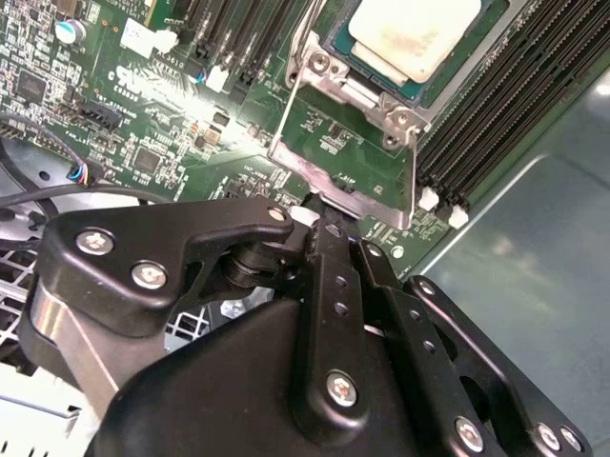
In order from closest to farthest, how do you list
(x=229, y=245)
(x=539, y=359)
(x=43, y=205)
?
(x=229, y=245)
(x=539, y=359)
(x=43, y=205)

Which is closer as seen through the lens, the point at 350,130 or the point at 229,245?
the point at 229,245

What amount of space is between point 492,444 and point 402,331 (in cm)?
2.7

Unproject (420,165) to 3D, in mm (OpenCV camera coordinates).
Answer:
(60, -31, 191)

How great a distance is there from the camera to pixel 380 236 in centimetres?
21.9

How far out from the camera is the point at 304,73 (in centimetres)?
16.8

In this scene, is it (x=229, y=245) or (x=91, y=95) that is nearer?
(x=229, y=245)

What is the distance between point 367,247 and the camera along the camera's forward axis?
130 millimetres

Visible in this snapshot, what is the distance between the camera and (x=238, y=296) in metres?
0.106

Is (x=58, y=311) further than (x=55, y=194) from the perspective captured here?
No

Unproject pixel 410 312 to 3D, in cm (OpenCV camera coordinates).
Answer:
(2.7, 2.2, 9.5)

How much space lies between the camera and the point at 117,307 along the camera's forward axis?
6.4 cm

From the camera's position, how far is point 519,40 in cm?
16.3

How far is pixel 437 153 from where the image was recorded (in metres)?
0.190

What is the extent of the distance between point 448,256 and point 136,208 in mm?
176

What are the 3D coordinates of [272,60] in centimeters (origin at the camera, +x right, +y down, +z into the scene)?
(-1.4, -7.4, 16.8)

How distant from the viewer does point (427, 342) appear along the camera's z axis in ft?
0.284

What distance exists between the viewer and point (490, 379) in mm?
96

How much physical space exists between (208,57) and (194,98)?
0.083ft

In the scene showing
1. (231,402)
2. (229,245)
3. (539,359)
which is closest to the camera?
(231,402)

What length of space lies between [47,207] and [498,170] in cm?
23.4

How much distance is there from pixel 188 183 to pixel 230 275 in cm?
10.7

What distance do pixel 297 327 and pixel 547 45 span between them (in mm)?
170
